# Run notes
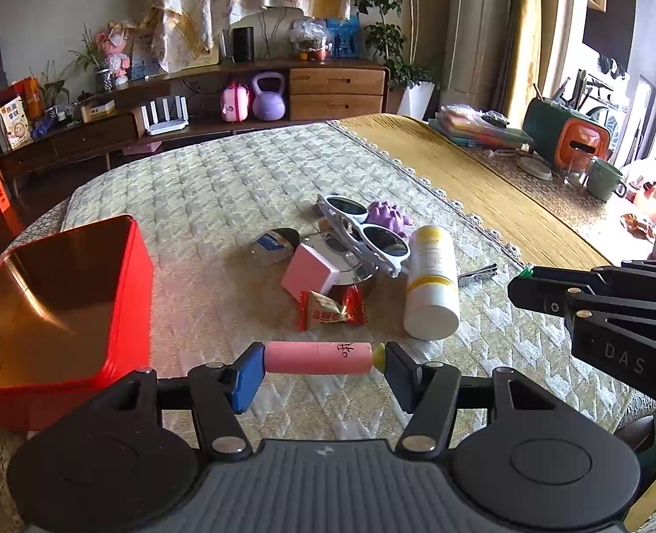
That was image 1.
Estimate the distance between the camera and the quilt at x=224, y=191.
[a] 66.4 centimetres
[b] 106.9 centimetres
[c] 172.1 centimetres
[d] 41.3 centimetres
d
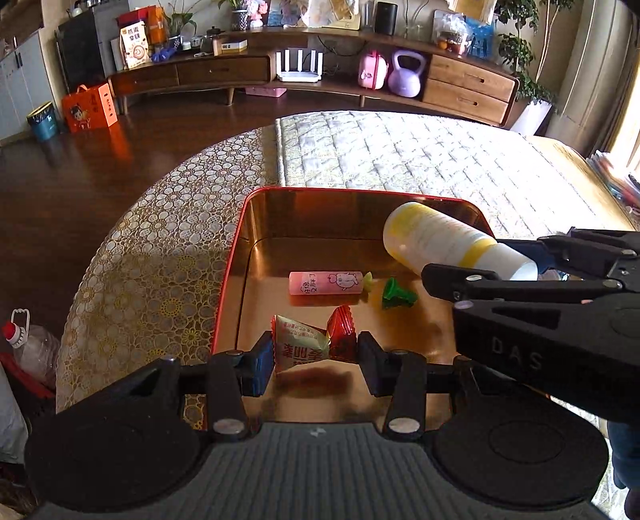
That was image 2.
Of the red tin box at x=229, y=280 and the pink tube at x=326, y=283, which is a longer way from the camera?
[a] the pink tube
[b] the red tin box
a
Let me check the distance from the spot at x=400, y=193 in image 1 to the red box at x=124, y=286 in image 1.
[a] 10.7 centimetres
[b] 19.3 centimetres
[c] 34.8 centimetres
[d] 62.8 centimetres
c
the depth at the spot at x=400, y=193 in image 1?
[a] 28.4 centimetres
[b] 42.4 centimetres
b
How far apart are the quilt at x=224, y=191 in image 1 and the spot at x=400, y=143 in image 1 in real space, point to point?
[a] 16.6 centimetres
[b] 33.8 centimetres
b
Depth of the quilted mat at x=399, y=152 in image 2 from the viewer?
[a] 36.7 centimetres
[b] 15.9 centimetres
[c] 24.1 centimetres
a
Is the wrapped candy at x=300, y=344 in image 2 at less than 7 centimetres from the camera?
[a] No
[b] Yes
a
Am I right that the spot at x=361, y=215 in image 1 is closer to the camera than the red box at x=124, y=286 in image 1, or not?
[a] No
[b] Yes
a
